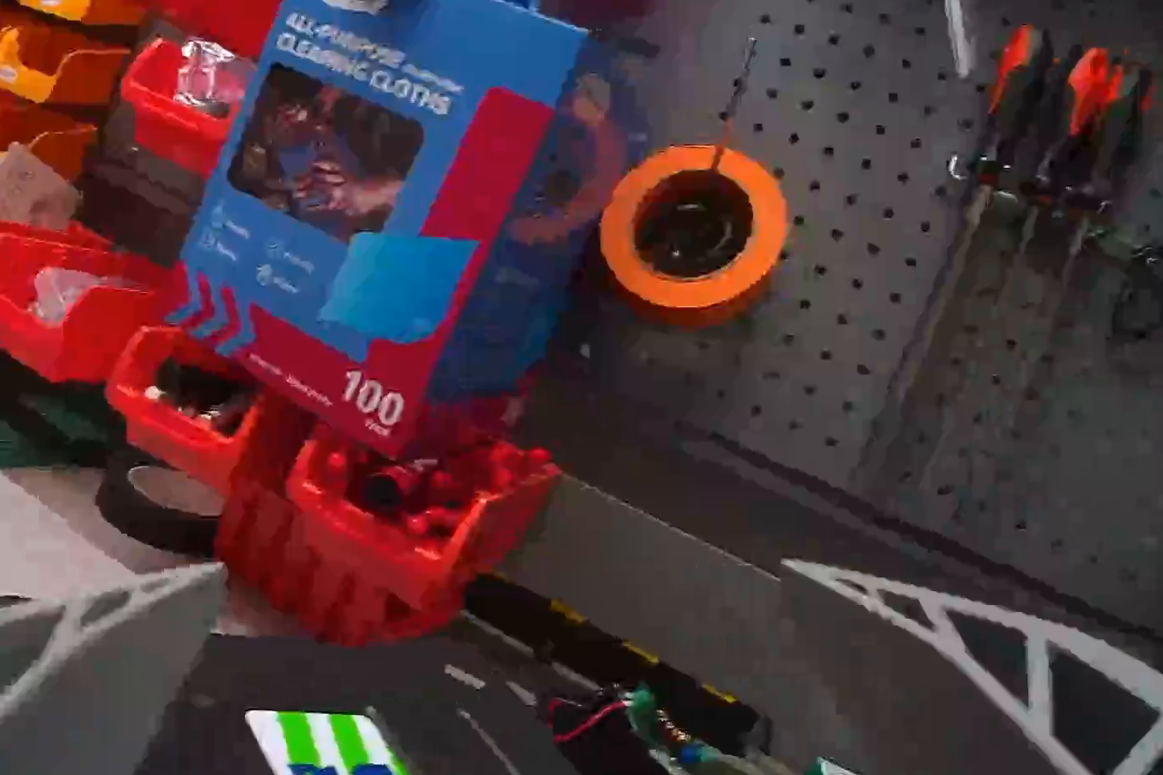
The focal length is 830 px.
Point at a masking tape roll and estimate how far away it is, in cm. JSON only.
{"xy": [691, 229], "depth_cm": 54.7}
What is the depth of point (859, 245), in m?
0.539
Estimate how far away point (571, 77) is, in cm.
40.5
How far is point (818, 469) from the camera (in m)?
0.537
